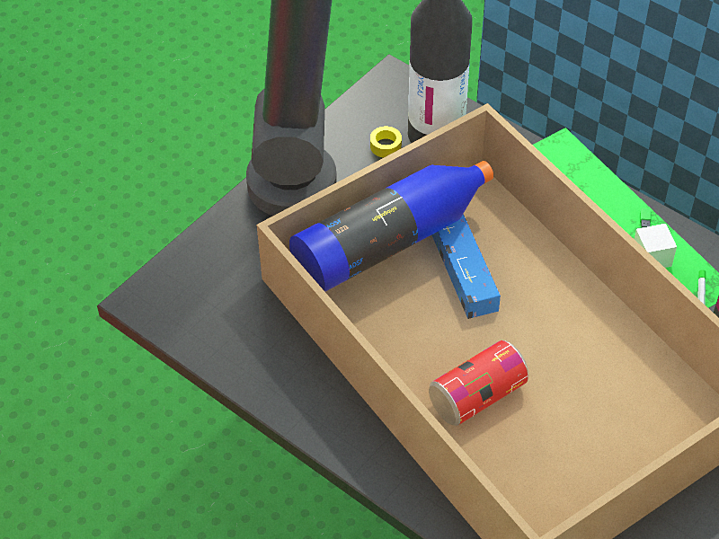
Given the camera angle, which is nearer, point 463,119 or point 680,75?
point 463,119

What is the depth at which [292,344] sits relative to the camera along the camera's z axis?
1975mm

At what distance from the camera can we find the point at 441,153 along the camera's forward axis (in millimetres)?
2089

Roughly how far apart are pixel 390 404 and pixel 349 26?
1802mm

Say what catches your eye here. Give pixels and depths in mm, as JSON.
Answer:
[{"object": "bottle", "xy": [386, 222], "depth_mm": 1950}]

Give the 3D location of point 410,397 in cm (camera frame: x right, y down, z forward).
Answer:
(6.3, 15.9, 177.6)

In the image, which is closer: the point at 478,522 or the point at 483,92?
the point at 478,522

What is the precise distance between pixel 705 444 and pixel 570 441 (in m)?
0.187

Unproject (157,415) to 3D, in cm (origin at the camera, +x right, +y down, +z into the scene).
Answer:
(-39.1, 28.3, 278.0)

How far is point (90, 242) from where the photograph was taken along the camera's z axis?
10.020ft

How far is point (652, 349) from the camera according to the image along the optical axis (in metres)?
1.962

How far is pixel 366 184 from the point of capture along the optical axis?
202.7cm

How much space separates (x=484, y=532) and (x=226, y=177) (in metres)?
1.561

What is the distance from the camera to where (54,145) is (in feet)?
10.599

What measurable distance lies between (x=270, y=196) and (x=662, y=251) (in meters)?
0.568

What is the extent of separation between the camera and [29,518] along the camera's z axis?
8.667ft

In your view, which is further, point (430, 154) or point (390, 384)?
point (430, 154)

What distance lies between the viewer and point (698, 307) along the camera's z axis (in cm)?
185.9
